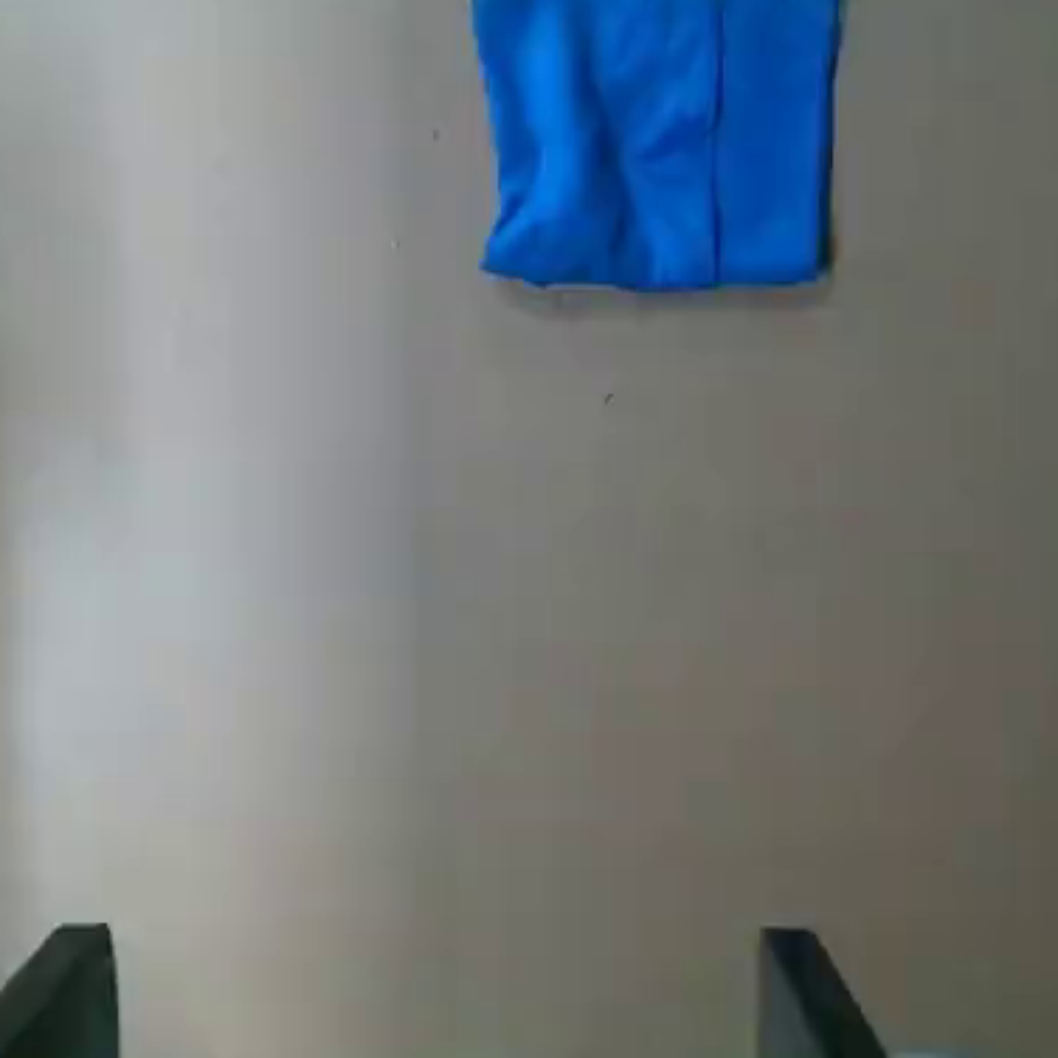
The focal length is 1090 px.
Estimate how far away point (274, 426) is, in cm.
57.8
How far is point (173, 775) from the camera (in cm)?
62.8
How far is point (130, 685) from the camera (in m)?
0.615
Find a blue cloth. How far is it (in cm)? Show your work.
Position in the image: (659, 94)
Edge pixels: (488, 97), (831, 81)
Span in the image = √((831 − 488)² + (97 − 81)²) = 343 px
True span ≈ 16.7 cm
Distance = focal length × true span ÷ span in the image = 1090 × 16.7 ÷ 343 = 53.1 cm
